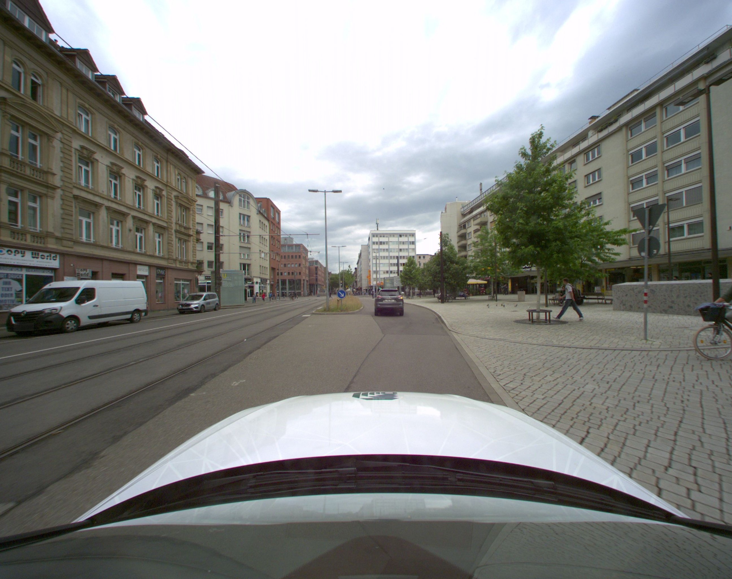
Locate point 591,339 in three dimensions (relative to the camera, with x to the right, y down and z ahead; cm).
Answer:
(621, 142, 771)

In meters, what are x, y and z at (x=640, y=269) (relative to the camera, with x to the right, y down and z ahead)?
(30.67, -2.01, 31.18)

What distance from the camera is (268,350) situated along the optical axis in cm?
708

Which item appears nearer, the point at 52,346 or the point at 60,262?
the point at 52,346

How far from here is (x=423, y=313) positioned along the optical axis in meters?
19.1

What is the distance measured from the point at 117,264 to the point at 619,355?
28531mm

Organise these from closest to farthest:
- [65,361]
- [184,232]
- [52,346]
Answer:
[65,361] → [52,346] → [184,232]

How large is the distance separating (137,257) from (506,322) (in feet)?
90.6

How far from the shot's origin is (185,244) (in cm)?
2936

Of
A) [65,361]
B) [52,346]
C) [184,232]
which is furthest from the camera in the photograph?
[184,232]

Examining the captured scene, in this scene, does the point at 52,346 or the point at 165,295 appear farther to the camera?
the point at 165,295

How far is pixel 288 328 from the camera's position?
11.3 metres

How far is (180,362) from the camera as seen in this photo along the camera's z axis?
19.9 ft

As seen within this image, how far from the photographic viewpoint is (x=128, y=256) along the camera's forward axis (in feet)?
71.0

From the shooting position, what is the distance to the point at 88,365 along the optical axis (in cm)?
590

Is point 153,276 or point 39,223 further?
point 153,276

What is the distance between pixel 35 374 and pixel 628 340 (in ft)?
44.7

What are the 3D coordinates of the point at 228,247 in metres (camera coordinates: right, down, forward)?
(-24.28, -6.82, 46.72)

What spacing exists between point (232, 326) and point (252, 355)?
6.66 m

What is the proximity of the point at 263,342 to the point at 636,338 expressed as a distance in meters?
10.5

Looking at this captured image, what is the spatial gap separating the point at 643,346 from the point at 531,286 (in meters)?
42.2

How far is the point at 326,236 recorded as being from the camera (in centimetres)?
1951

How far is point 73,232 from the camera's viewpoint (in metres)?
17.4
